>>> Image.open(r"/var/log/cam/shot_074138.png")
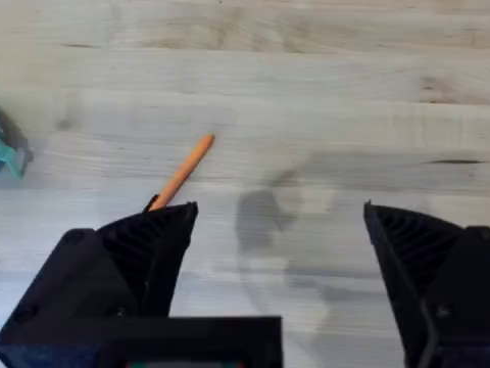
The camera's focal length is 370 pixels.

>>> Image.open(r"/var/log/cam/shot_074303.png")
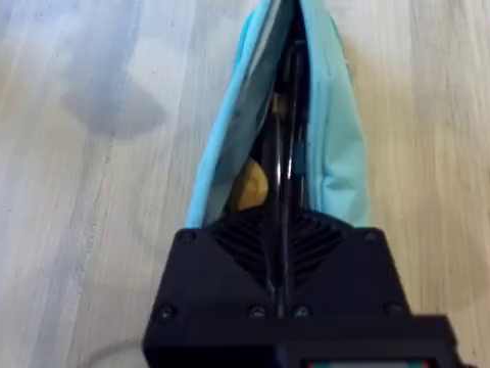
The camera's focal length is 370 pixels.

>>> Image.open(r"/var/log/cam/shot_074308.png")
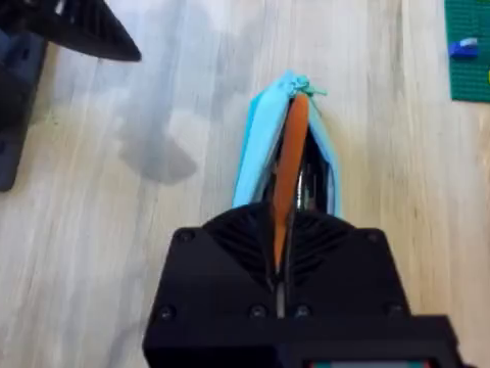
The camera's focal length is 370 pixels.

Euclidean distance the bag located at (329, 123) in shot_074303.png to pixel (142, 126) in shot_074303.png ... 0.157 metres
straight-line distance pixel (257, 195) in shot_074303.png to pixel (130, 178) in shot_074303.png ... 0.124 metres
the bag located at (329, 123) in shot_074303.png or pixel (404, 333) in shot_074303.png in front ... Pixel (404, 333) in shot_074303.png
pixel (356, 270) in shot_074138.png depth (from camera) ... 0.370 metres
